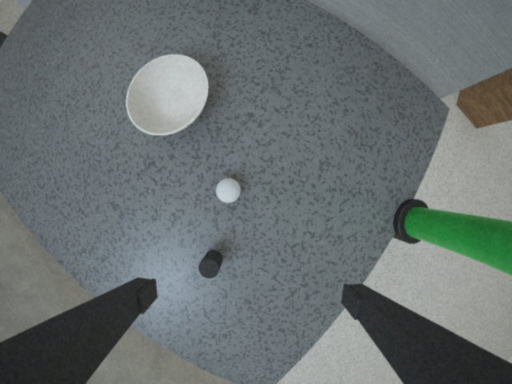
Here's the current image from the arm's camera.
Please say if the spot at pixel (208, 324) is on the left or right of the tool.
left
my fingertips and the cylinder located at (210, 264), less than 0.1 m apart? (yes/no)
no
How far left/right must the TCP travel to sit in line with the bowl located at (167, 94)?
left 15.6 cm
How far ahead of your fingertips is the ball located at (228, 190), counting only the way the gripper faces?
25.9 cm
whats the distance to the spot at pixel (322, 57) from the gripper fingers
44.9 cm
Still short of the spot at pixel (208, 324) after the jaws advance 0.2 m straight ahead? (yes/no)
yes
